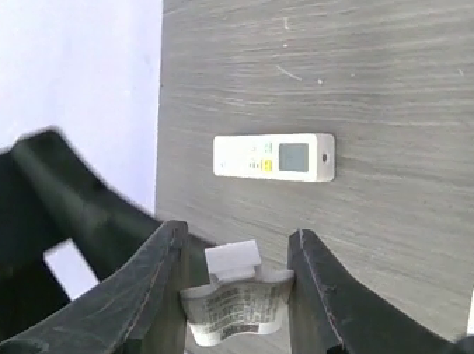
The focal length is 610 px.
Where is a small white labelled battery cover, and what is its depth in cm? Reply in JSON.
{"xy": [237, 304], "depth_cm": 14.0}
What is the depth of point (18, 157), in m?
0.264
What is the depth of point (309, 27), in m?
0.469
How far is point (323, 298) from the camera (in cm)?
9.6
